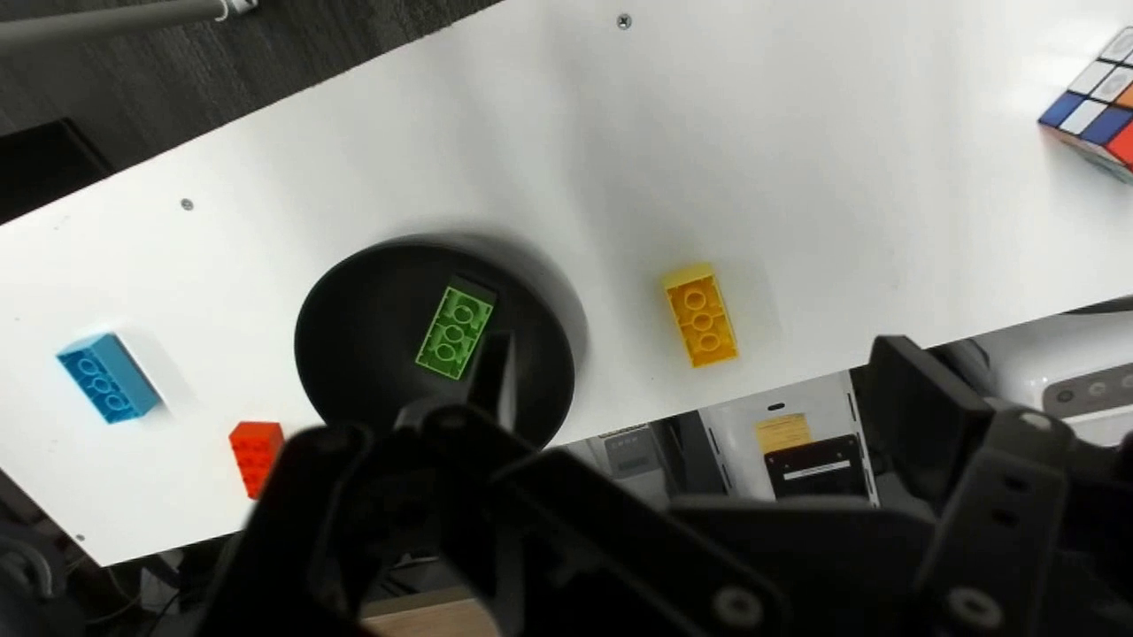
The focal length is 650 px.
The breadth of the yellow brick at (701, 321) is about 1.3in.
The z-distance from the camera to the green brick at (456, 329) is 17.1in.
The maximum extent of the yellow brick at (701, 321) is roughly 2.6in.
The distance between the lens and the yellow brick at (701, 321) is 16.7in.
